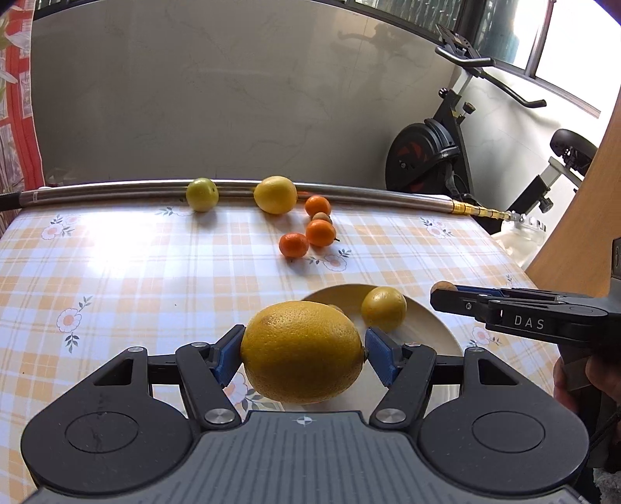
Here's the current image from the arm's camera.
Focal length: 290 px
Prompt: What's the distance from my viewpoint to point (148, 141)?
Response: 117.3 centimetres

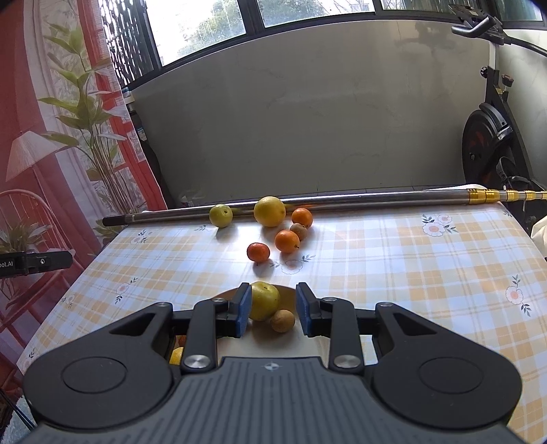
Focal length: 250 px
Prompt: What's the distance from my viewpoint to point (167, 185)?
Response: 179.0 centimetres

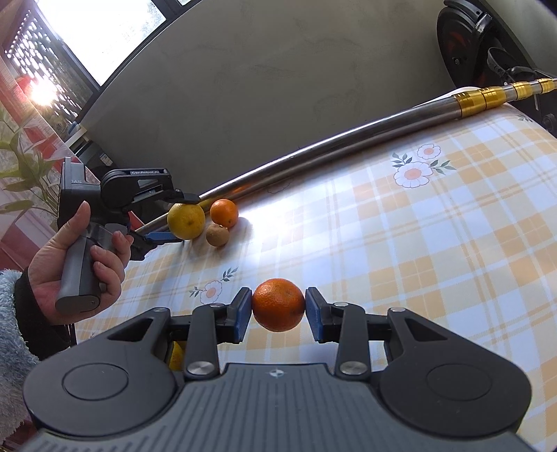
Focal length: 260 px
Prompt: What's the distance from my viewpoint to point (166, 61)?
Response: 103.0 centimetres

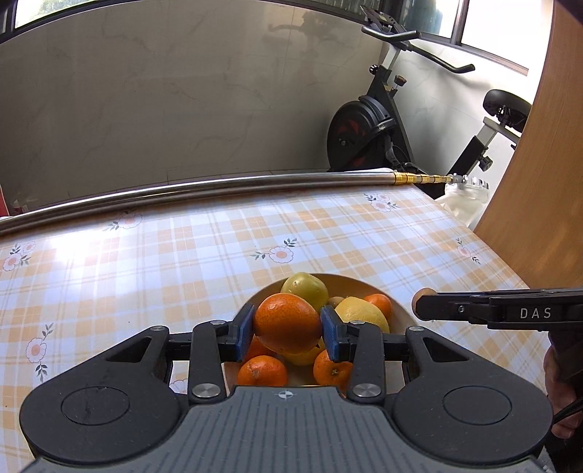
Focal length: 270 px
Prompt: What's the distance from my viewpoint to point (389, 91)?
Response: 100.1 centimetres

